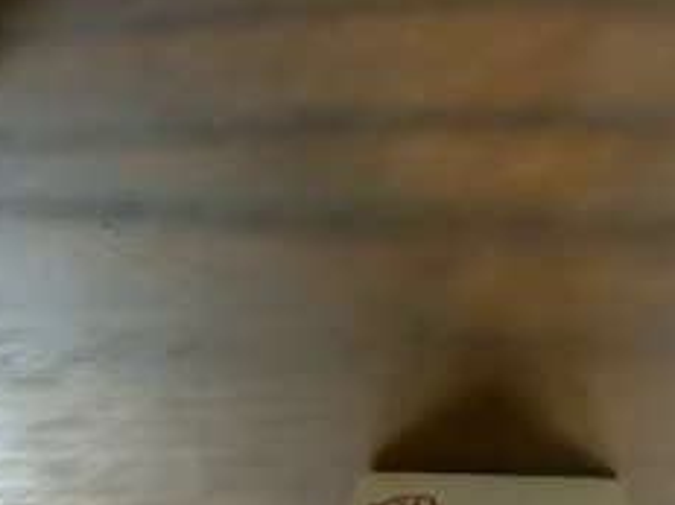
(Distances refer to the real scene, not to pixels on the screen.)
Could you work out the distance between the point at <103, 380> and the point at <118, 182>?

2.5 centimeters

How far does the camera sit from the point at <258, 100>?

9.1 centimeters

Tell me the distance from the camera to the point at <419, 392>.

10.2 centimeters

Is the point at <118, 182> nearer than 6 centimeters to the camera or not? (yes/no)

no

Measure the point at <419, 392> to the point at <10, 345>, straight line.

4.5 centimeters

